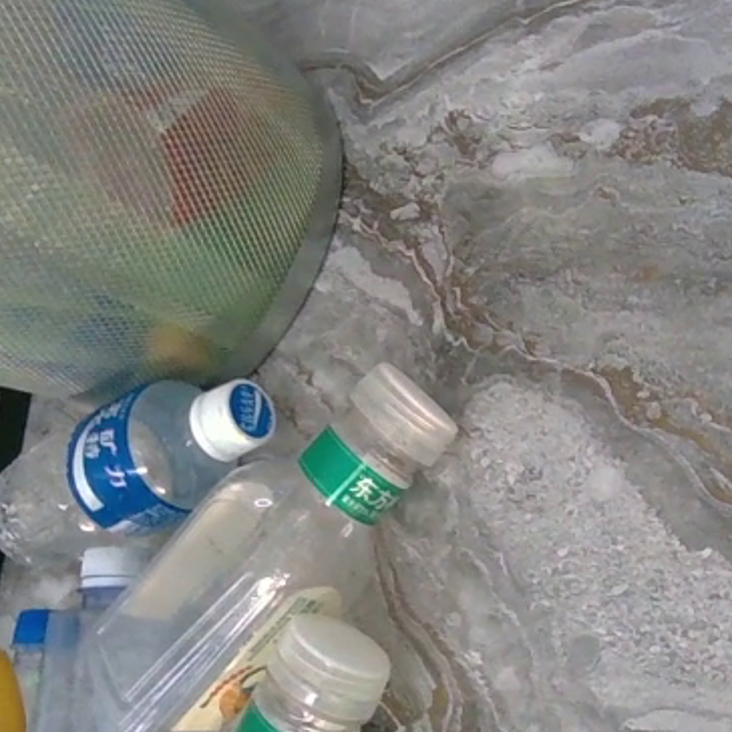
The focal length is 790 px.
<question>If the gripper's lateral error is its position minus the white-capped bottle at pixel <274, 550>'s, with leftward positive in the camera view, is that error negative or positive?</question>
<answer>negative</answer>
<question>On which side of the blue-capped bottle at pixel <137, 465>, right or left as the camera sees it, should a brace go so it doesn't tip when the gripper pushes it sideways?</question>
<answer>left</answer>
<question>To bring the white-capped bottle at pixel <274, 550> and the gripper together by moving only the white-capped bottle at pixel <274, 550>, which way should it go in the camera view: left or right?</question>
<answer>right</answer>
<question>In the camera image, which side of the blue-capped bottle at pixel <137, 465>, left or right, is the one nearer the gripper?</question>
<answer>right</answer>
